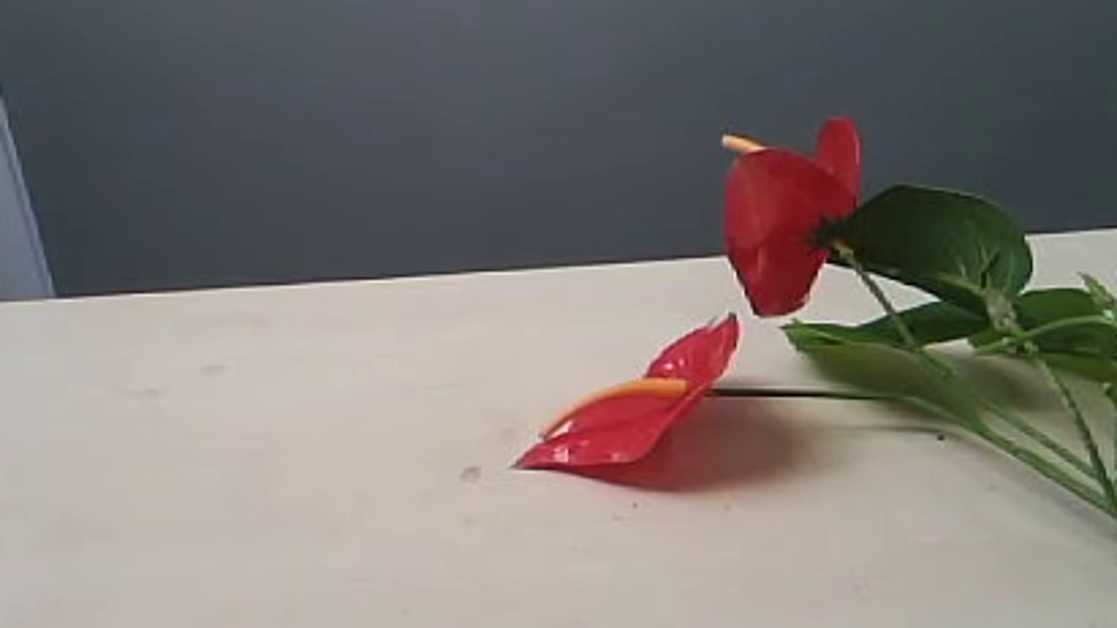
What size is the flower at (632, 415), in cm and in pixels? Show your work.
Real size ≈ 8.8 cm
Edge pixels: (549, 469), (732, 352)
Size in pixels = sqrt((732 - 549)^2 + (469 - 352)^2) = 217 px
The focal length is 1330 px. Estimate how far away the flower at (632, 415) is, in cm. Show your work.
Depth = focal length * real size / size in pixels = 1330 * 8.8 / 217 = 53.9 cm
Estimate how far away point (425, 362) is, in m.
0.634
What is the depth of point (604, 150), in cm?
109.5
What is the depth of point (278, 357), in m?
0.649
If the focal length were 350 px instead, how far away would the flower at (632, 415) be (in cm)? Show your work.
Depth = focal length * real size / size in pixels = 350 * 8.8 / 217 = 14.2 cm
